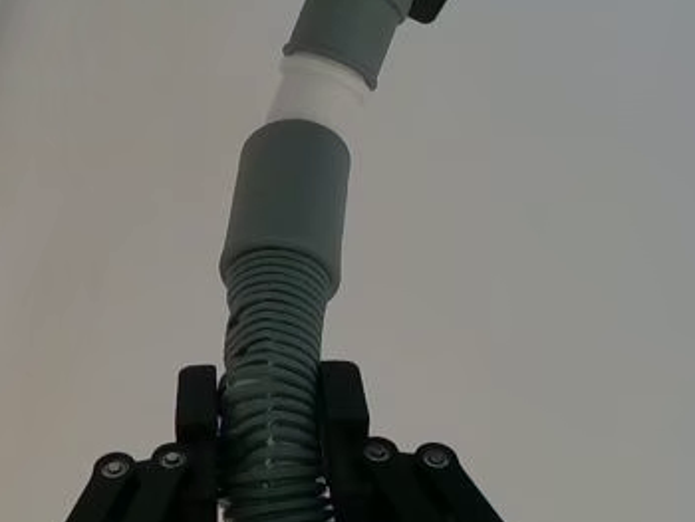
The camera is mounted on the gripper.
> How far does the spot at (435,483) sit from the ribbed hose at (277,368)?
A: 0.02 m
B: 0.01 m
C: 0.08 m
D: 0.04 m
D
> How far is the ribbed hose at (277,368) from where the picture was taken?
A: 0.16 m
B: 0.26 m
A
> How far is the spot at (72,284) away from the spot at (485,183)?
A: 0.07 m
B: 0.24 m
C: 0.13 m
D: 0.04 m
B
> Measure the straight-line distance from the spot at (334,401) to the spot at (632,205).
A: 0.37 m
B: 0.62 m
A
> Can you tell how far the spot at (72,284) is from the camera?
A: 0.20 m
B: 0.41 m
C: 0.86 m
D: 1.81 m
B
